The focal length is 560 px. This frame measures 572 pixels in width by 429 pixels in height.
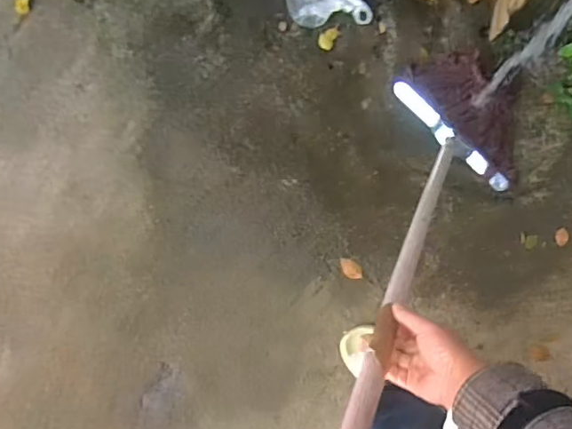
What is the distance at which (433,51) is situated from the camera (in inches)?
52.50

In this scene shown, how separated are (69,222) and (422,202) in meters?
0.78

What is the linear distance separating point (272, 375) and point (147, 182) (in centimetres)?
49.9

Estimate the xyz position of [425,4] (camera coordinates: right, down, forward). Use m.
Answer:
(0.348, -0.510, 1.393)

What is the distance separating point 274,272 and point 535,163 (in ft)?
2.19

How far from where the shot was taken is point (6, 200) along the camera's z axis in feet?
4.29

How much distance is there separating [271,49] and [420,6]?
384 millimetres

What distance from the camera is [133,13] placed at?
1.38 meters

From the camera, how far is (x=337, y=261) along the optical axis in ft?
4.08

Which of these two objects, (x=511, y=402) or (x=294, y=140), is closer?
(x=511, y=402)

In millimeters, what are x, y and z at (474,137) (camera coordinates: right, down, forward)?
(449, -184, 1296)

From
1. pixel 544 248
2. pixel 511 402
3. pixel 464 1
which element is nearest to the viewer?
pixel 511 402

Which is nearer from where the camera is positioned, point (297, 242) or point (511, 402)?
point (511, 402)

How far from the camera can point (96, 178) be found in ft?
4.25

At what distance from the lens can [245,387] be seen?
1.24m

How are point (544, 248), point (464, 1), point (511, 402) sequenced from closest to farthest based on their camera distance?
point (511, 402)
point (544, 248)
point (464, 1)

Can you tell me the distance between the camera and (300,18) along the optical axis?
1351mm

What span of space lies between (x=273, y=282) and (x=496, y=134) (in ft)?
2.12

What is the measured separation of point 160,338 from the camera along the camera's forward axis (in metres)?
1.25

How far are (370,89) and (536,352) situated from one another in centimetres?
72.5

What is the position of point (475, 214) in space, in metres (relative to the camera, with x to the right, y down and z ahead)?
(0.439, -0.002, 1.246)

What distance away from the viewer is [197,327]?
1.25 meters

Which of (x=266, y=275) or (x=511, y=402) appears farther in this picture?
(x=266, y=275)
